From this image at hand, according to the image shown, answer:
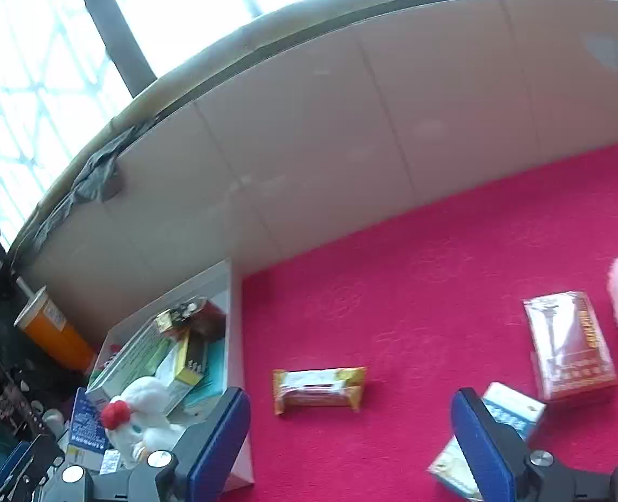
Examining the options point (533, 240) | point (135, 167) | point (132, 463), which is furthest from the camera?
point (135, 167)

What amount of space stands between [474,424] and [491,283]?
0.213 metres

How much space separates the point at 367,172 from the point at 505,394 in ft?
1.013

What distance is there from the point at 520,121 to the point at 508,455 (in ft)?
1.416

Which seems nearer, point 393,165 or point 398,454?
point 398,454

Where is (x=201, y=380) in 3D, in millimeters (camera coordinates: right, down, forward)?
(-103, 116, 280)

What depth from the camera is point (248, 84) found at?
0.350m

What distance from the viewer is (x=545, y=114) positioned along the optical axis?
34.0 cm

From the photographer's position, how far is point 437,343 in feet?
0.778

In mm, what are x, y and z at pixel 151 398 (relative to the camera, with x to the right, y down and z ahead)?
(-126, 107, 219)

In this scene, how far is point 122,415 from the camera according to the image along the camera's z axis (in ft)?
0.701

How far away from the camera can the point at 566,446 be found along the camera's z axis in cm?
12.4

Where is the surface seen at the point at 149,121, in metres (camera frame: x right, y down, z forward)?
(-0.218, -0.182, 0.392)

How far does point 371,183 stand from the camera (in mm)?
409

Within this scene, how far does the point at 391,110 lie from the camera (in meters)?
0.362

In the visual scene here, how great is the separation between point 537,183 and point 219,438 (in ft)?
1.423

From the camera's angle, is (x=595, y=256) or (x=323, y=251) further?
(x=323, y=251)

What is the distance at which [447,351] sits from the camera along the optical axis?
0.226 meters

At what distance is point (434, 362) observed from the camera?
225 millimetres

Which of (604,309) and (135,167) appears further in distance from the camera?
(135,167)

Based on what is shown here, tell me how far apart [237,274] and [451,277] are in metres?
0.286

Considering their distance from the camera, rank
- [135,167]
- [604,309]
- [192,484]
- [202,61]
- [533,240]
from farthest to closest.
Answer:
[135,167], [202,61], [533,240], [604,309], [192,484]

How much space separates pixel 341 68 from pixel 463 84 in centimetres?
14.7
